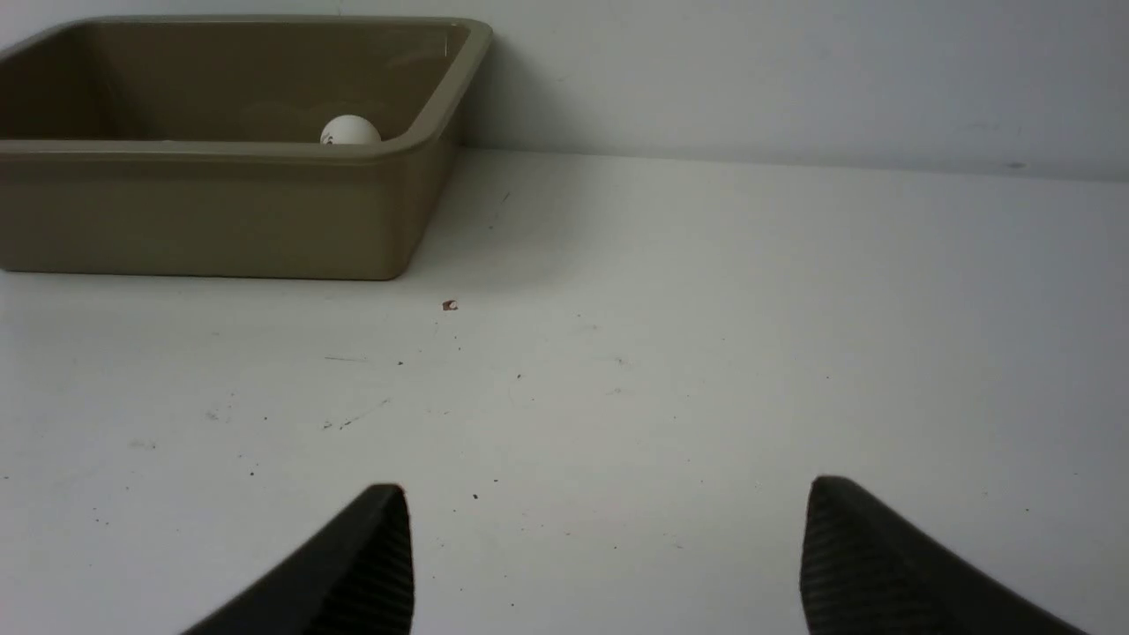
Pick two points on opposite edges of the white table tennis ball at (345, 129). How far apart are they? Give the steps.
Actual span ≈ 3.4 cm
Edge pixels: (323, 129), (376, 129)
Apparent span = 376 - 323 = 53 px
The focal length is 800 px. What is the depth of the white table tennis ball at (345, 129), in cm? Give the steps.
Distance from the camera = focal length · actual span / apparent span = 800 · 3.4 / 53 = 51.3 cm
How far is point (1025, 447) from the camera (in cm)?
33.3
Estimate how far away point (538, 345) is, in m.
0.40
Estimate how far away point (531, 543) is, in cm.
29.8
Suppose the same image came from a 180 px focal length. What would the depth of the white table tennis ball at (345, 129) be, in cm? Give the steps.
Distance from the camera = focal length · actual span / apparent span = 180 · 3.4 / 53 = 11.5 cm
